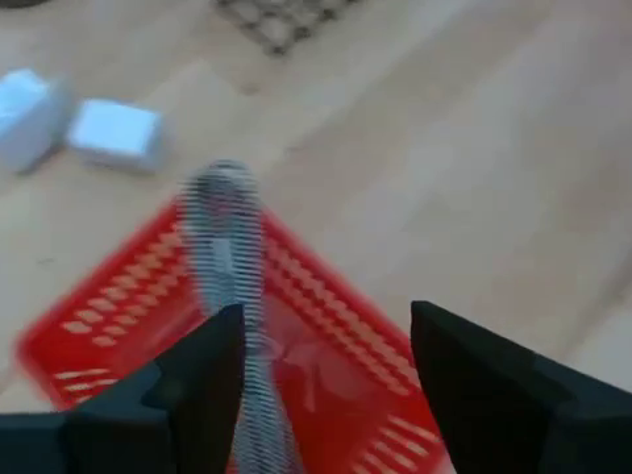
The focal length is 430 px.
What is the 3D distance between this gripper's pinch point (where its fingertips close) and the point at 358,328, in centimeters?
9.7

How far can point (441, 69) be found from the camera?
0.303 metres

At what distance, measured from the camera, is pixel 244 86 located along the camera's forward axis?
283 millimetres

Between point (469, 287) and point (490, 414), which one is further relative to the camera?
point (469, 287)

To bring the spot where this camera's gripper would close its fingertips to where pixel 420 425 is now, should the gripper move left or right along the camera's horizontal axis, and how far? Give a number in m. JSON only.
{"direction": "right", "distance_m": 0.043}

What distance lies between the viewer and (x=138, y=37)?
28.9cm

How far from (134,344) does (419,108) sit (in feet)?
0.747

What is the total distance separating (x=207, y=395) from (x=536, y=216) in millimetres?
254

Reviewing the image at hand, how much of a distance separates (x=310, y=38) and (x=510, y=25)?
0.149 metres

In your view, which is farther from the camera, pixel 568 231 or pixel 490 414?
pixel 568 231

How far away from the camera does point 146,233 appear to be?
0.591 feet

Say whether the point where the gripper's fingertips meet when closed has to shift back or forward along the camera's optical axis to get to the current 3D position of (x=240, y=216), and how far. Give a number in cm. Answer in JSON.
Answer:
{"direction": "forward", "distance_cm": 7.6}

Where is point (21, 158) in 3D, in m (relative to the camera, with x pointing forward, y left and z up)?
(0.237, 0.173, 0.046)

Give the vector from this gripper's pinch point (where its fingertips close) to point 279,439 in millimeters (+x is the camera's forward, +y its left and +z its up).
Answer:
(82, 19, -72)

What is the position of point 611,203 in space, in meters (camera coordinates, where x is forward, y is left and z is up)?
(0.278, -0.184, 0.021)

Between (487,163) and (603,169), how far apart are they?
0.076 metres

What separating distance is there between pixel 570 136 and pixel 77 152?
1.048 ft

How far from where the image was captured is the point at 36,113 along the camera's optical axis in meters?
0.226

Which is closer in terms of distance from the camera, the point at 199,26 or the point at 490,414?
the point at 490,414

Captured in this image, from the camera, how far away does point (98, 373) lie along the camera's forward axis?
194mm

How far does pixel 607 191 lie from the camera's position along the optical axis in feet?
0.923

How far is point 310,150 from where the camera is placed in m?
0.271

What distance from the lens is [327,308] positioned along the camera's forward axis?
0.686ft

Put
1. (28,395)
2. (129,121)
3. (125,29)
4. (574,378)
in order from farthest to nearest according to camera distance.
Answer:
(125,29)
(129,121)
(28,395)
(574,378)

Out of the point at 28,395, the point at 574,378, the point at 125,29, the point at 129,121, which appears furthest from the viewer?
the point at 125,29

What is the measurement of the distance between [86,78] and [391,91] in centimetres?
20.5

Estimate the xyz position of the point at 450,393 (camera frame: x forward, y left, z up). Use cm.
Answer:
(8.7, -2.7, -3.1)
